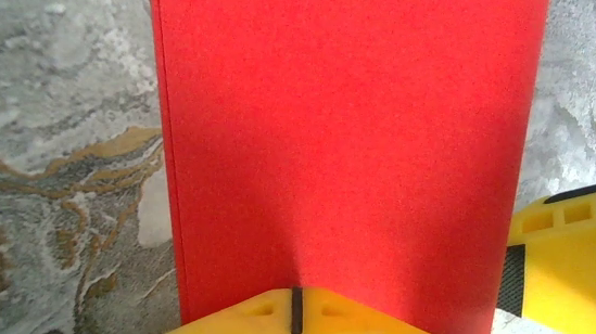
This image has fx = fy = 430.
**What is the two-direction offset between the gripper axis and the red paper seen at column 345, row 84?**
right by 9 mm / up by 48 mm

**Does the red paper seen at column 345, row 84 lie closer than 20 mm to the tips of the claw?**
no

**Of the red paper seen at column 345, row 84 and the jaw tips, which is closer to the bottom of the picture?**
the jaw tips

